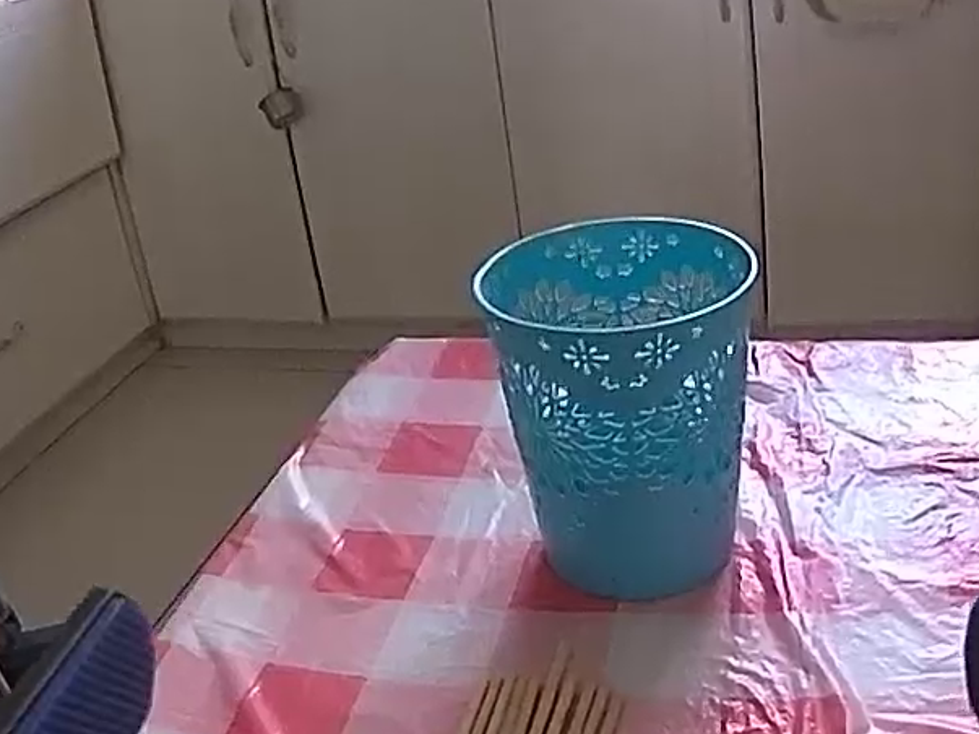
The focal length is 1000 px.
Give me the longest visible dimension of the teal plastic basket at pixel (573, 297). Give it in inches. Around 7.6 in long.
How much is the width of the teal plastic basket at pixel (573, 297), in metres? About 0.108 m.
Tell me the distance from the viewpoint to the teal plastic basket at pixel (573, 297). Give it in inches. The camera is 20.7 in from the teal plastic basket at pixel (573, 297).
